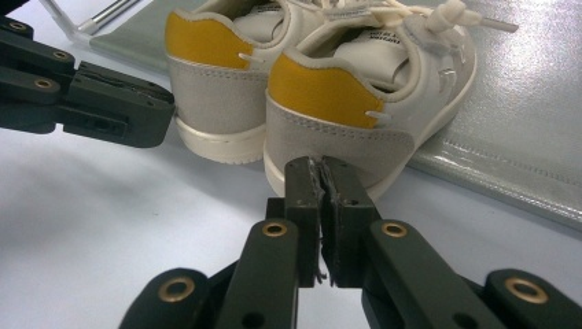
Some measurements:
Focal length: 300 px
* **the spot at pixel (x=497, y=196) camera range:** 14.7 centimetres
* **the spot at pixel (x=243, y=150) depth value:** 15.1 centimetres
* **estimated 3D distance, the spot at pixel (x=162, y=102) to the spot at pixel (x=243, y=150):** 4.5 centimetres
